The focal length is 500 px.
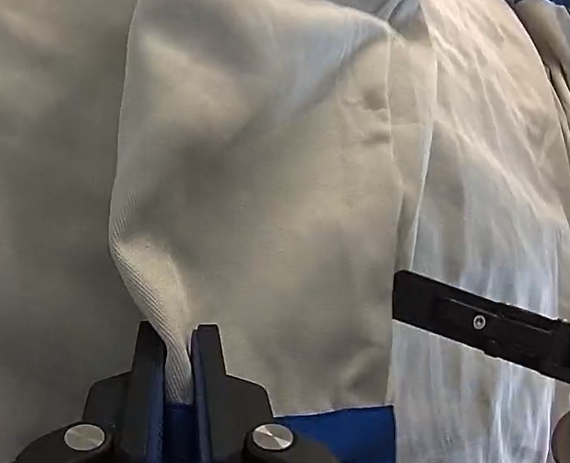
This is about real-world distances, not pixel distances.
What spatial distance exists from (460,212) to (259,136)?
0.506 ft

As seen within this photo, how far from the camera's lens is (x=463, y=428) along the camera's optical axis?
0.239 metres

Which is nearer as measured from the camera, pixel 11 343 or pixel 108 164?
pixel 11 343

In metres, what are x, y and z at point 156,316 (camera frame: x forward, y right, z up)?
(0.111, -0.029, -0.020)

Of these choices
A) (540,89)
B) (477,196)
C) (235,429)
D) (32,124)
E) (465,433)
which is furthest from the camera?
(540,89)

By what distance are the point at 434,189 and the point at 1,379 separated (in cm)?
22.0

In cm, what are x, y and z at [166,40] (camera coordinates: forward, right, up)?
(14.0, -3.4, 5.7)

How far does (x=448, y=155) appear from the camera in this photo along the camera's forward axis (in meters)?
0.274

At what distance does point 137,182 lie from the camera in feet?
0.404

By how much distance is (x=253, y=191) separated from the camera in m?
0.157

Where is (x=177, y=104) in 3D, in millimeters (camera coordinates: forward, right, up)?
(134, -29, 35)

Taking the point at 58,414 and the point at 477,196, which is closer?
the point at 58,414

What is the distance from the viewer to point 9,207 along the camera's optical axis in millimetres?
132

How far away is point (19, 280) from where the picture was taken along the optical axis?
128 millimetres

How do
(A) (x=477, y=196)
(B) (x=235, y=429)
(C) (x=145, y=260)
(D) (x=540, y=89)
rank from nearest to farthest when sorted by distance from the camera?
(B) (x=235, y=429)
(C) (x=145, y=260)
(A) (x=477, y=196)
(D) (x=540, y=89)

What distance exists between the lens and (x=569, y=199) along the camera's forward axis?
463 millimetres

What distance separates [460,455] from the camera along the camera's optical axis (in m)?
0.233

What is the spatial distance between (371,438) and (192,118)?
100mm

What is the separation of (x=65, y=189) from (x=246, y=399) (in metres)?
0.093

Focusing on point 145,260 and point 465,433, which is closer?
point 145,260

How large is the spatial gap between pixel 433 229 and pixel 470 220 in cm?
3.9

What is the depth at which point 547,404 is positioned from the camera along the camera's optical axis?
31.0 centimetres

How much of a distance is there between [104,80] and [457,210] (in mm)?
194
